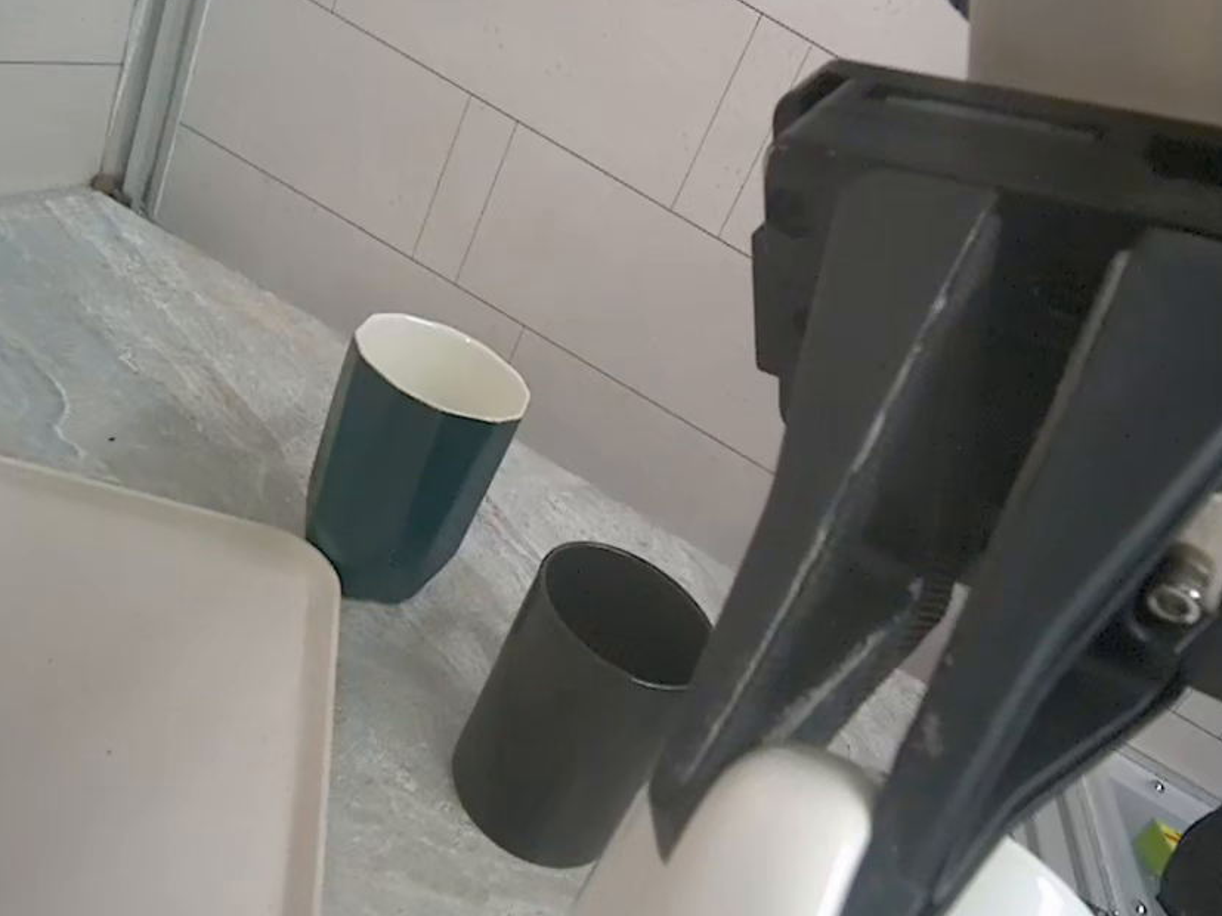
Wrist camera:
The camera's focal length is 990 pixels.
need width of the green ceramic mug
(A) 0.076 metres (B) 0.145 metres (C) 0.278 metres
-> A
Can you tell how far the green ceramic mug is from the camera?
(A) 0.414 metres (B) 0.746 metres
-> A
